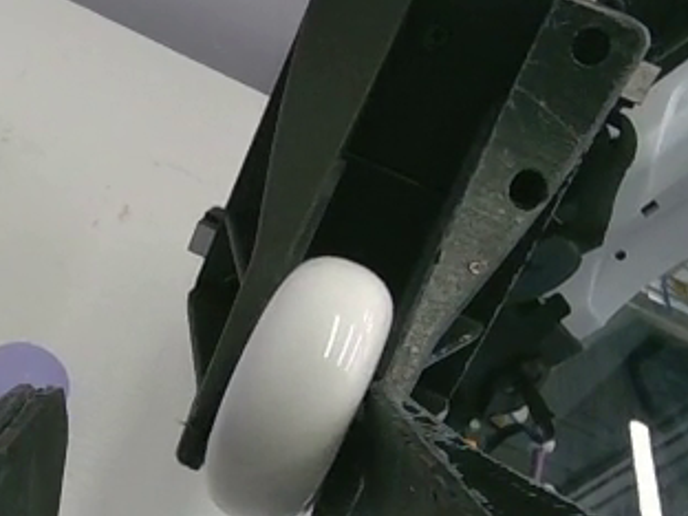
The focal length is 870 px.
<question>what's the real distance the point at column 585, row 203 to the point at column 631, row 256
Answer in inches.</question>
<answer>5 in</answer>
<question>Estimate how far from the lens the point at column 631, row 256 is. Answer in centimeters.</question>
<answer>46 cm</answer>
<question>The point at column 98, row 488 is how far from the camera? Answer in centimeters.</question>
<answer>43 cm</answer>
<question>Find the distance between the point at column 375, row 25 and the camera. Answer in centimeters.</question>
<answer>19 cm</answer>
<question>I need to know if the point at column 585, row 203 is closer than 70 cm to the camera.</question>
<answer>Yes</answer>
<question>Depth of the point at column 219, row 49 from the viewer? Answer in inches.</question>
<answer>30 in</answer>
